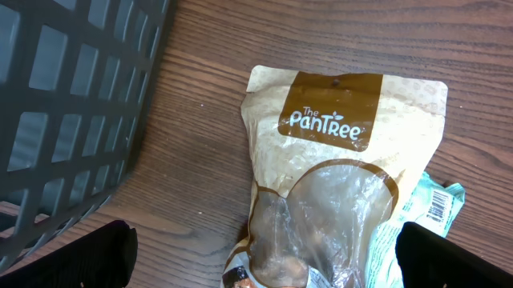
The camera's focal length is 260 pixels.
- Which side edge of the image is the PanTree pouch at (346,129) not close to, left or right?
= left
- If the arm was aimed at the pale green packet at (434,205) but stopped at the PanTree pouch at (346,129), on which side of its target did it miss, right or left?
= left
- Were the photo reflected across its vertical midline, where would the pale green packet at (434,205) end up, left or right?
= left
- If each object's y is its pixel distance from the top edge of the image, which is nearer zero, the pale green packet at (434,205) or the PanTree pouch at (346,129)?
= the PanTree pouch
